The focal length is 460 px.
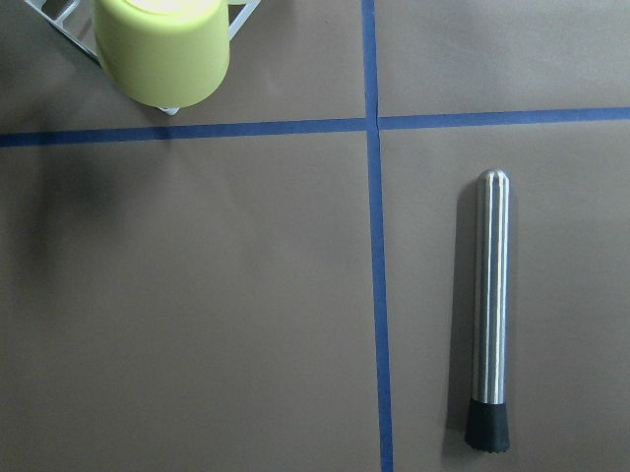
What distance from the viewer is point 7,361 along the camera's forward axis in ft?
1.16

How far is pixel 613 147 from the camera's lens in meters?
0.36

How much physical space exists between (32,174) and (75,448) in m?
0.22

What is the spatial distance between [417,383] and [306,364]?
3.49 inches

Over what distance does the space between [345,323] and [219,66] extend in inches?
8.11

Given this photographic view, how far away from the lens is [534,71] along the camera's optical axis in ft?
1.16

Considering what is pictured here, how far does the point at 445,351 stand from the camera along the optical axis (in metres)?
0.36

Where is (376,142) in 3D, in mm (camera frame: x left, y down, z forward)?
(-47, -75, 353)

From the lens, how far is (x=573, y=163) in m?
0.36

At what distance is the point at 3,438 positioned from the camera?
1.165 ft

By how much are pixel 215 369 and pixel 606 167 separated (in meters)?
0.34

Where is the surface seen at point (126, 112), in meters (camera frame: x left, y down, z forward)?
(0.144, -0.096, 0.349)

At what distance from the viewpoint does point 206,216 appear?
0.35m

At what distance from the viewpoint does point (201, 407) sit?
35.7 centimetres

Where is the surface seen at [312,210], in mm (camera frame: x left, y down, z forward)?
(2, -22, 354)

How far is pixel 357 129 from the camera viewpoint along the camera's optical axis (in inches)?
13.88

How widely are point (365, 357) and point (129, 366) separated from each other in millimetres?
184

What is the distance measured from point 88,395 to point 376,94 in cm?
32.3
